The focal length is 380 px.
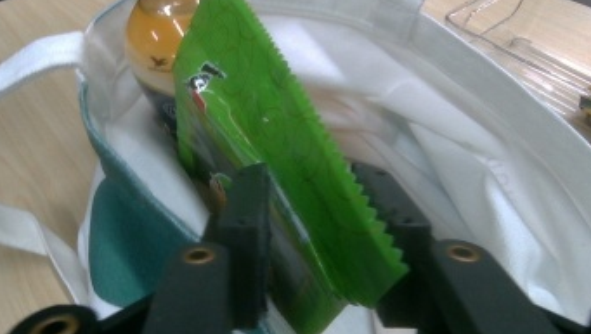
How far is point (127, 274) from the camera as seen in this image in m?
0.153

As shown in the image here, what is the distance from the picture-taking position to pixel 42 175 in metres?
0.269

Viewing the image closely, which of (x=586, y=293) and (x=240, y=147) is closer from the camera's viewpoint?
(x=240, y=147)

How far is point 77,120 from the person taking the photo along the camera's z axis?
30.6 cm

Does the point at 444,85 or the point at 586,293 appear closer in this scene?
the point at 586,293

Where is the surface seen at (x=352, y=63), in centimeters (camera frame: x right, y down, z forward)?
(3.5, -6.4, 23.4)

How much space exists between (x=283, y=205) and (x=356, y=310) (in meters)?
0.143

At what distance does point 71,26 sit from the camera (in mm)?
384

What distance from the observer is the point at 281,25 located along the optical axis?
24.1cm

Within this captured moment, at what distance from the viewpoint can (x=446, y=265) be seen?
6.5 cm

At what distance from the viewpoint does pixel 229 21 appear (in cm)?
10.1

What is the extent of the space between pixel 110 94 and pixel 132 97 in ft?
0.060

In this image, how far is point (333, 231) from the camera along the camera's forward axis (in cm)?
8.5

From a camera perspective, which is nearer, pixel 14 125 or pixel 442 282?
pixel 442 282

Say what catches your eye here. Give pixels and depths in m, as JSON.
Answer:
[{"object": "bottle", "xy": [155, 40], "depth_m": 0.145}, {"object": "green packet", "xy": [281, 135], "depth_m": 0.094}]

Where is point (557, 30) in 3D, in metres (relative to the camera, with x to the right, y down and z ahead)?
(0.255, -0.134, 0.382)

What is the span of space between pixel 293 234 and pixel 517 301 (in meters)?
0.048

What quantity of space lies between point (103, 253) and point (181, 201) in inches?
1.60
